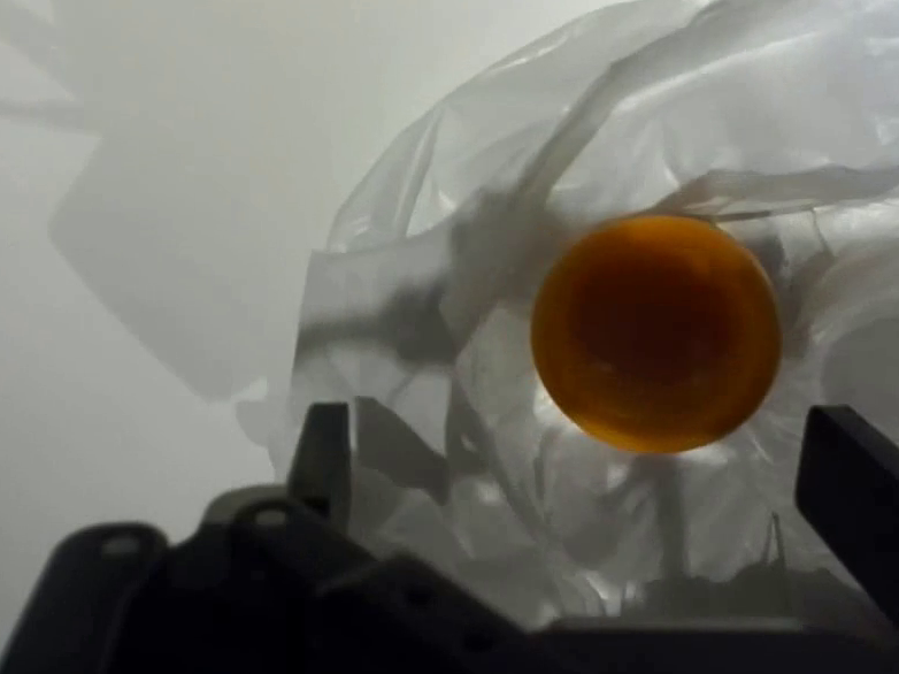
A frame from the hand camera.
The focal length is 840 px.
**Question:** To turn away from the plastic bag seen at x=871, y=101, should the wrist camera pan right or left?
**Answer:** Left

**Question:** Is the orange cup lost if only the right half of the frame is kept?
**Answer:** No

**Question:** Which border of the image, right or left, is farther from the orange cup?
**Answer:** Left

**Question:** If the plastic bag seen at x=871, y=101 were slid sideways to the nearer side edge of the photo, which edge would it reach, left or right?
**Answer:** Right

